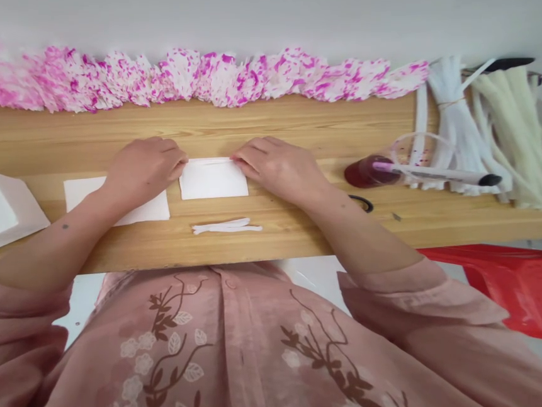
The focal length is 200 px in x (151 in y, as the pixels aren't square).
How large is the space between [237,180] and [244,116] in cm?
14.5

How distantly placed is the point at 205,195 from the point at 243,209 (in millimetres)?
60

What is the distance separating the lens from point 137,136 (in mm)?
246

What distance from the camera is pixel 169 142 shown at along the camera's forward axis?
0.211 m

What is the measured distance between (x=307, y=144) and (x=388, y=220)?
187 millimetres

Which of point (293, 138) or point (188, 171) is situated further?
point (293, 138)

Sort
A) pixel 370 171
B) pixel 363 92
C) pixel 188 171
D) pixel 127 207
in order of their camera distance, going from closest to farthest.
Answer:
pixel 127 207 < pixel 188 171 < pixel 370 171 < pixel 363 92

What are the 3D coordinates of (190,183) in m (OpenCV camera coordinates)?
(-0.108, -0.037, 0.259)

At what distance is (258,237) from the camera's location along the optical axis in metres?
0.288

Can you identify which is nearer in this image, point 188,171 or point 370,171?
point 188,171

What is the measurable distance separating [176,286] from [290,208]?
0.201 metres

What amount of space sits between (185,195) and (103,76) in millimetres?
248

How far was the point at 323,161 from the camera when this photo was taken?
355mm

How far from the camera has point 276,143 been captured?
261 mm

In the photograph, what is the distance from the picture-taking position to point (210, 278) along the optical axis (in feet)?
0.766

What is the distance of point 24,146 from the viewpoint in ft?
0.586

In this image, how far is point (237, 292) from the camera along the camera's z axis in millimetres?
217

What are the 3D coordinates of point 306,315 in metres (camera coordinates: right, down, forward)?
(0.029, 0.140, 0.220)

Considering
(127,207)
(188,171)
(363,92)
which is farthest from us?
(363,92)

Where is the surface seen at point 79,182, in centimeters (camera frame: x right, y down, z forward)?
(-25.0, -3.7, 19.6)

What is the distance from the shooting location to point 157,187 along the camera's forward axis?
20.0 centimetres

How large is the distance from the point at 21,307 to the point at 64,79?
13.95 inches
